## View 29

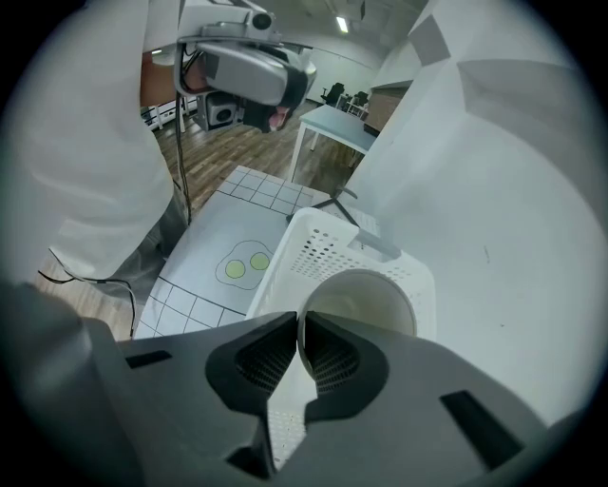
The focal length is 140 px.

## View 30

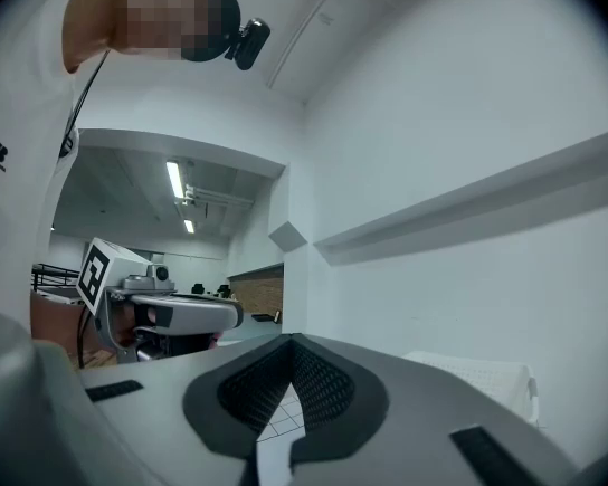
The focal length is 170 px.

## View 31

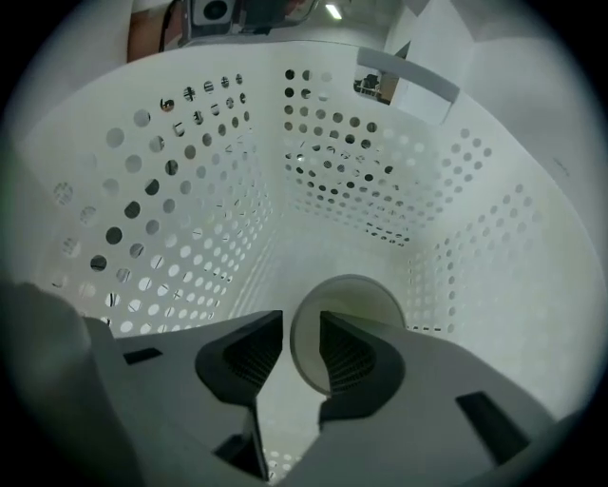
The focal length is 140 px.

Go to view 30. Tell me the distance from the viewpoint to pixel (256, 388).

The z-distance from the camera to pixel (256, 388) is 6.9 centimetres.

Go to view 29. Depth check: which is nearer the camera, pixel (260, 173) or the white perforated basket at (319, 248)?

Of pixel (260, 173) and the white perforated basket at (319, 248), the one in front from the camera's view is the white perforated basket at (319, 248).

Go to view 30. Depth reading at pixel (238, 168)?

The scene depth at pixel (238, 168) is 132.2 centimetres.

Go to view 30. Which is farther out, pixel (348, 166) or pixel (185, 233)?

Of pixel (348, 166) and pixel (185, 233), the one farther from the camera is pixel (185, 233).

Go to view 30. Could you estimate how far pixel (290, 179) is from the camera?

The estimated depth of pixel (290, 179) from the camera is 120.6 centimetres.

